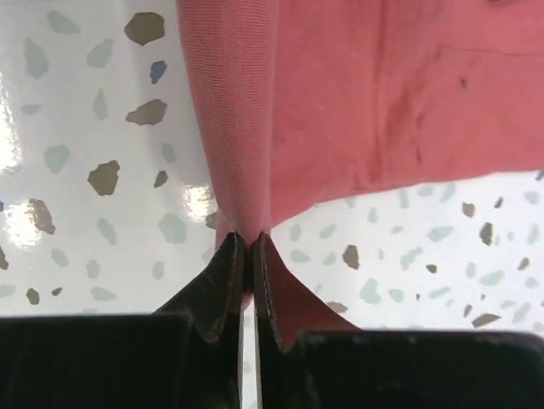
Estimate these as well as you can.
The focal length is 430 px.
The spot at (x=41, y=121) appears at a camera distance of 20 cm.
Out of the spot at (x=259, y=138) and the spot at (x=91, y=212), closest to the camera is the spot at (x=259, y=138).
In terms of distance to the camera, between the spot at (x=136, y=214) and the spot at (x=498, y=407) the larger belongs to the spot at (x=136, y=214).
